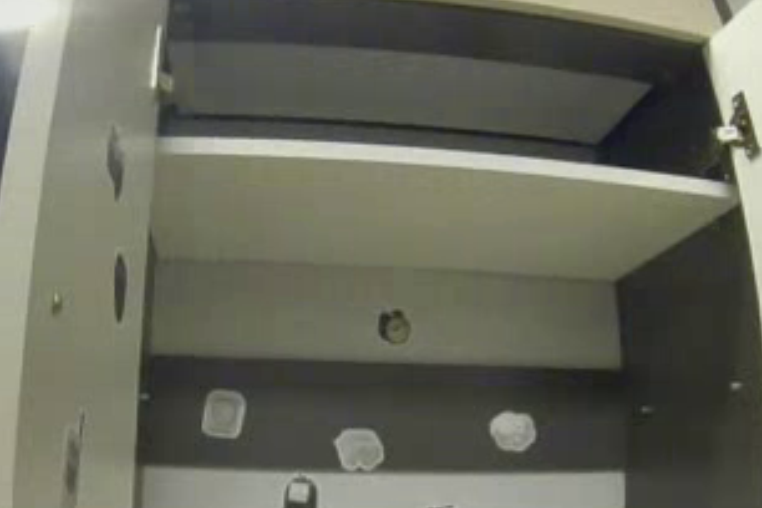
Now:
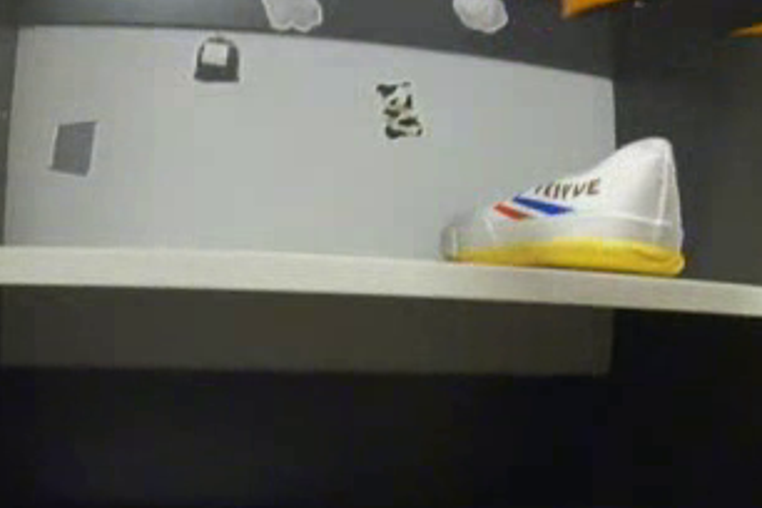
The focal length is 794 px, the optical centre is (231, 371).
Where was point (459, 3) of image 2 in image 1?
[495, 426]
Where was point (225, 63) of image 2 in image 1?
[306, 500]
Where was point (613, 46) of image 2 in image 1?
[626, 439]
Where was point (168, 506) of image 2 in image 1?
out of view
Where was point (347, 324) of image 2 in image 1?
out of view
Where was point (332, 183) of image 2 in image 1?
out of view
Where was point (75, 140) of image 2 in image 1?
out of view
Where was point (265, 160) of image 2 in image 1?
out of view
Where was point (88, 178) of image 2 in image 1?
out of view
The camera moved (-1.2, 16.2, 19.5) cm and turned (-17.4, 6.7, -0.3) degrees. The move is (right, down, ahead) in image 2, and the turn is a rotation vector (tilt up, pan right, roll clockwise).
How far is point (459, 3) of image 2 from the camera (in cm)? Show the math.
Same point in image 1: (495, 426)
Lens distortion: too large to triangulate
Depth ≈ 55.3 cm
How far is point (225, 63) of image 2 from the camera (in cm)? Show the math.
Same point in image 1: (306, 500)
Lens distortion: too large to triangulate
Depth ≈ 53.5 cm
